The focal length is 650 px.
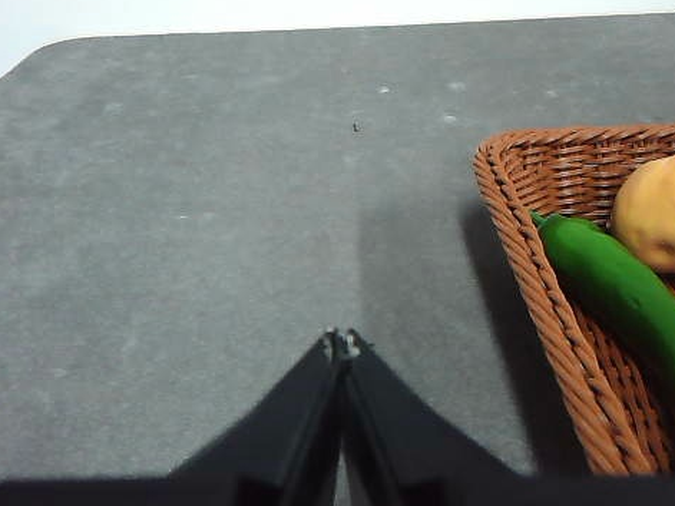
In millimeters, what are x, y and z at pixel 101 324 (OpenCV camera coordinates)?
(-117, 35, 327)

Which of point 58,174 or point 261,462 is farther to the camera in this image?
point 58,174

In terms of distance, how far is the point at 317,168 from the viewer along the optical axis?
0.457 m

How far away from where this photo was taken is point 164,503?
5.5 centimetres

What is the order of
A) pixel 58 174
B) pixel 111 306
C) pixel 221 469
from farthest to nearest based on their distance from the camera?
pixel 58 174
pixel 111 306
pixel 221 469

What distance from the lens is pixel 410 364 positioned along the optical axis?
29.8cm

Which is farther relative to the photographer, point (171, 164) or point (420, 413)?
point (171, 164)

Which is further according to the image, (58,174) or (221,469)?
(58,174)

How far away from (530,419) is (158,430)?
153 mm

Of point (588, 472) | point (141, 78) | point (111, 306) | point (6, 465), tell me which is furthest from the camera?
point (141, 78)

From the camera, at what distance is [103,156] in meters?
0.480

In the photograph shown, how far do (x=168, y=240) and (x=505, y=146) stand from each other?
0.658 feet

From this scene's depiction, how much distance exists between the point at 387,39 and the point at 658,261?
18.27 inches

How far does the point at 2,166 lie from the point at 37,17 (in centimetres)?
33.0

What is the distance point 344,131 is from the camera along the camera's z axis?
0.506 m

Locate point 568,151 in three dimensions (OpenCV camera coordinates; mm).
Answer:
(124, -55, 347)

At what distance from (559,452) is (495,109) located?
33.9 centimetres

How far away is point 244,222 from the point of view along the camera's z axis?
0.401 metres

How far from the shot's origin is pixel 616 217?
0.314 m

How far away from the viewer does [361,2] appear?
723 mm

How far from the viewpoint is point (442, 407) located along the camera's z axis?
10.92 inches

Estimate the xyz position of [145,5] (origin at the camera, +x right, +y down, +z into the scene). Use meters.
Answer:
(-0.213, -0.276, 0.715)

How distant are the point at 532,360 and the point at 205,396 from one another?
0.481 ft
